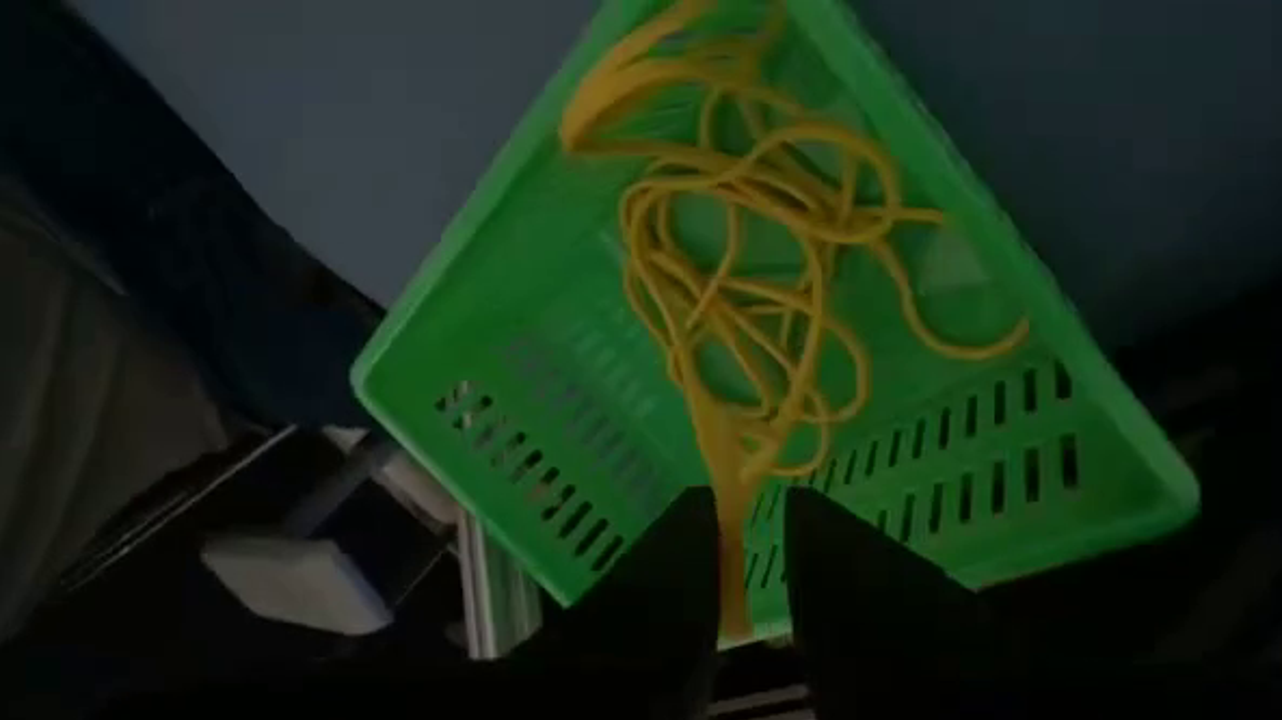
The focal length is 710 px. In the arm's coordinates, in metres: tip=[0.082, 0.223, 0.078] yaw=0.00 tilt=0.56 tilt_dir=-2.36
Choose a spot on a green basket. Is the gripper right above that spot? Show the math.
Green basket: pixel (976, 465)
Going straight down, the gripper lands at: (874, 264)
Offset right in the image ≈ 0.033 m
Offset up in the image ≈ -0.023 m
Image right, in the arm's axes = (cos(yaw), sin(yaw)) = (cos(0.00), sin(0.00)) = (1.000, 0.000)
Image up, in the arm's axes = (-sin(yaw), cos(yaw)) = (0.000, 1.000)
Move = offset right × image right + offset up × image up = 0.033 × (1.000, 0.000) + (-0.023) × (0.000, 1.000) = (0.033, -0.023) m
New position = tip + move = (0.082, 0.223) + (0.033, -0.023) = (0.115, 0.200) m
Distance to move = √(0.033² + (-0.023)²) = 0.040 m
Lined up (within 0.02 m)? 0.040 ≥ 0.02, so no
